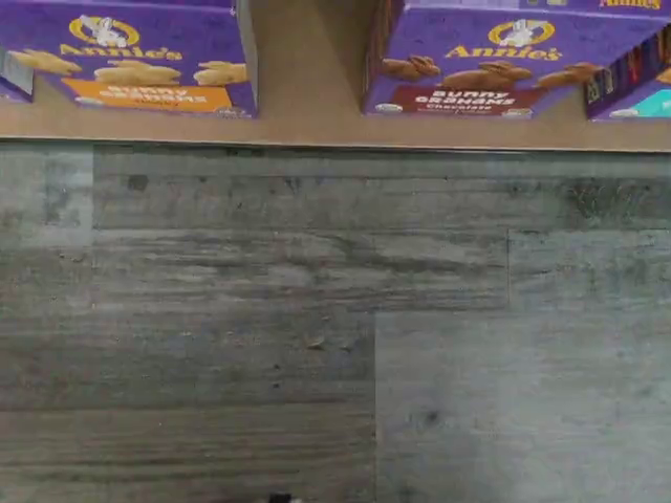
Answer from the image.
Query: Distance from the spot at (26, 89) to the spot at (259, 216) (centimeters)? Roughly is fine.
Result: 21
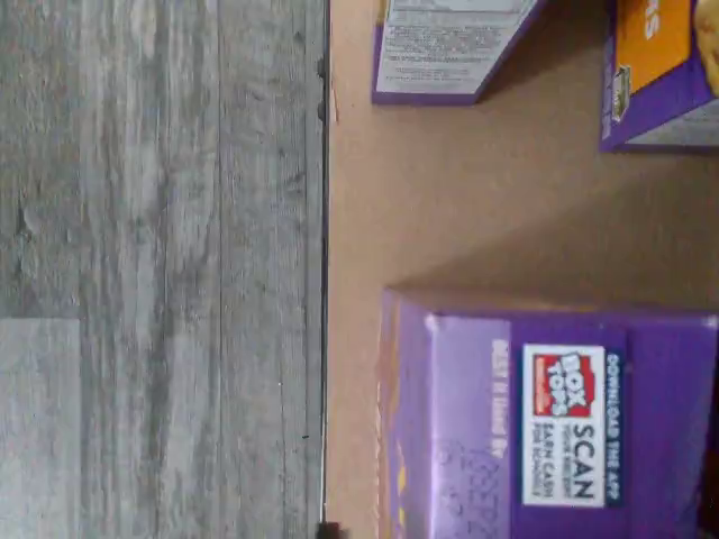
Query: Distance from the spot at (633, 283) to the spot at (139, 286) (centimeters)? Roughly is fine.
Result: 25
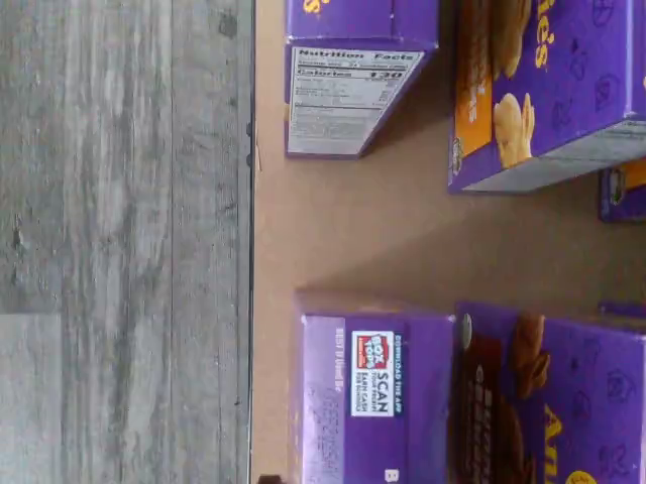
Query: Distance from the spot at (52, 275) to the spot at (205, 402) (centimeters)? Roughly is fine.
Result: 14
